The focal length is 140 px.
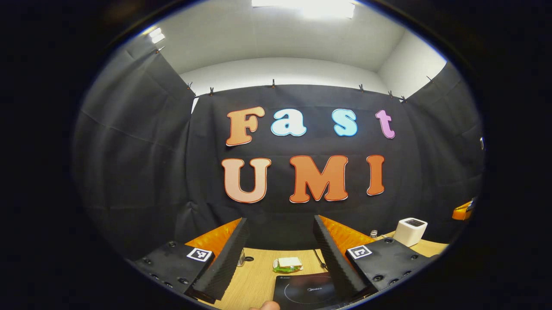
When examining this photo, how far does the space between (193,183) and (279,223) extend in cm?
58.6

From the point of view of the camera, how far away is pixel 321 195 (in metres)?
0.701

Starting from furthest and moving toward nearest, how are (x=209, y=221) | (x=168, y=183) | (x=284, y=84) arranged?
(x=284, y=84)
(x=209, y=221)
(x=168, y=183)

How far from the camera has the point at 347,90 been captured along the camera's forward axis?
0.875 meters

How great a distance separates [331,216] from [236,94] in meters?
1.193

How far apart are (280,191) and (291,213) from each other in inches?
6.12

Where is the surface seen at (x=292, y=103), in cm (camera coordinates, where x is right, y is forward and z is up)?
(12.3, 89.5, 41.4)

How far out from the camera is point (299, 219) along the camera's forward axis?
0.693 m

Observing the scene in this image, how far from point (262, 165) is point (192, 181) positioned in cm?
45.6

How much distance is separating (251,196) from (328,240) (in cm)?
70.6

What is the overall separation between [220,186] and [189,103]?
76.3cm

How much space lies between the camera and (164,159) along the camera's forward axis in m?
0.574

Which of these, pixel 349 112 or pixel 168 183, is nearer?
pixel 168 183

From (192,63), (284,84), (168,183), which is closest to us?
(168,183)

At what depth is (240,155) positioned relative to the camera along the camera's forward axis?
32.47 inches

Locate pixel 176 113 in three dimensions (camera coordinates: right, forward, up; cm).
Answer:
(-65.1, 69.7, 31.4)

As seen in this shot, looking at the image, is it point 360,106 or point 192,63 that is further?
point 192,63

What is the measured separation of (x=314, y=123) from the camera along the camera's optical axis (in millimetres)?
822

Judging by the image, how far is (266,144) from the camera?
82.0 cm

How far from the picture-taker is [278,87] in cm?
96.1

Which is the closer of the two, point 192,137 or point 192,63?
point 192,137

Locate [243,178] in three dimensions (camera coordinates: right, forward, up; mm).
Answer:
(-188, 783, -149)

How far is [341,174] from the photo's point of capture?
0.709 metres
